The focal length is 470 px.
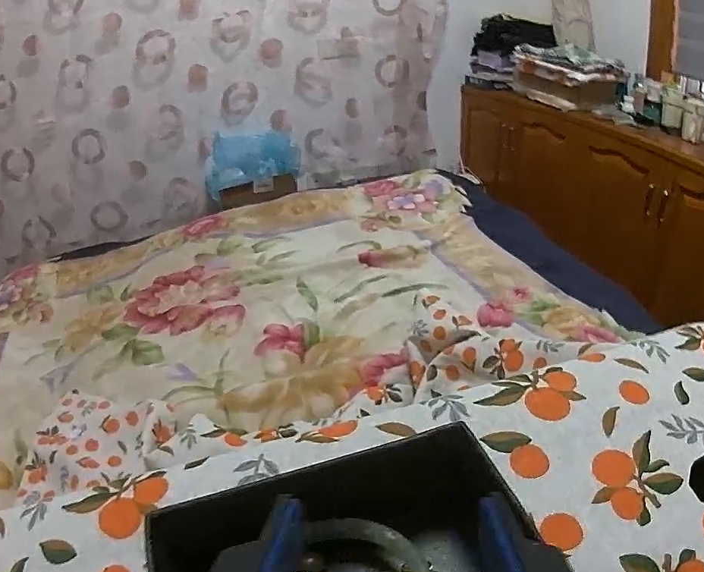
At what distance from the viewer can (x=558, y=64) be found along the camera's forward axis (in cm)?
142.4

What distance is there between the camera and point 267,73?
5.819ft

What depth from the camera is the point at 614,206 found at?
135.7 centimetres

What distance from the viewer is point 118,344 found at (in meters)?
0.832

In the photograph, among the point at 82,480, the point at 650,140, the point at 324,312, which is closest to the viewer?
the point at 82,480

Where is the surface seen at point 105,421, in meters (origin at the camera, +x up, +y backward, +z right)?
(-0.177, -0.594, -0.366)

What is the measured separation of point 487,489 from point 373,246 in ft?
3.063

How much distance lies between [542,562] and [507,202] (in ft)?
6.635

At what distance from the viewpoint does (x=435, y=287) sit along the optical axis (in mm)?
899

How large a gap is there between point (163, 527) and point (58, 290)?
1.129 meters

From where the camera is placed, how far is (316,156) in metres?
1.971

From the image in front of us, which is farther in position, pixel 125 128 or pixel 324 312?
pixel 125 128

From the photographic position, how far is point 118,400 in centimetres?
67.9

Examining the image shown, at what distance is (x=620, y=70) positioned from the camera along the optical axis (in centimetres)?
141.0

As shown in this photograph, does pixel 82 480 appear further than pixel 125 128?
No

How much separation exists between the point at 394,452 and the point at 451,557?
0.059 m

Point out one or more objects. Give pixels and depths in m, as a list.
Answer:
- orange-print cloth (612, 419): 0.230 m
- black tray (393, 457): 0.164 m

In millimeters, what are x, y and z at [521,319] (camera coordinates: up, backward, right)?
(-53, -787, 298)
